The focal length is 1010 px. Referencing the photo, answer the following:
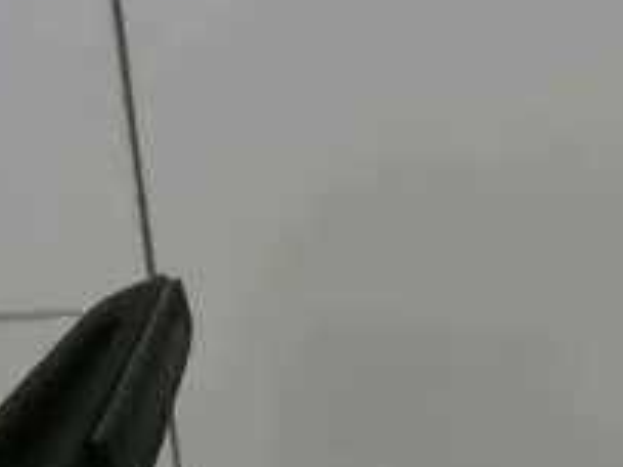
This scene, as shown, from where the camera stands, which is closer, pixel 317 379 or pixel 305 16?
pixel 305 16

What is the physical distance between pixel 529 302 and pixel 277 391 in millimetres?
109

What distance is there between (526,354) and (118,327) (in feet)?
1.043

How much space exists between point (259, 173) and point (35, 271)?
8.8 centimetres

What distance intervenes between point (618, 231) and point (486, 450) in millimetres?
118

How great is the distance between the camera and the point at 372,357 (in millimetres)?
411

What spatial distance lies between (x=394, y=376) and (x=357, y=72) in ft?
0.425

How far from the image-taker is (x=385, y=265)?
391 mm

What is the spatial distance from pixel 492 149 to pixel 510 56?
0.112 feet

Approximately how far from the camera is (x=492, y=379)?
1.383 ft

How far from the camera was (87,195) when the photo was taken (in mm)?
372

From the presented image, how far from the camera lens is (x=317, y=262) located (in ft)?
1.274

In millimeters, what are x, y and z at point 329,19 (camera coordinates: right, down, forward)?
(8, -69, 346)

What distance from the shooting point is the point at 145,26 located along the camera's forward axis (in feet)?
1.134

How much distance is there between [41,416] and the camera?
0.108 meters

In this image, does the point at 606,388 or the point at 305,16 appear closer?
the point at 305,16

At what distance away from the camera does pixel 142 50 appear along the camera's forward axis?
0.348m

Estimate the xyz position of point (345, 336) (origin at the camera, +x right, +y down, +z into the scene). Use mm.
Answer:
(15, 41, 405)

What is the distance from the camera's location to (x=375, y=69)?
1.164 feet

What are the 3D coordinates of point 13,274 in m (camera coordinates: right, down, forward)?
(-0.103, 0.016, 0.385)
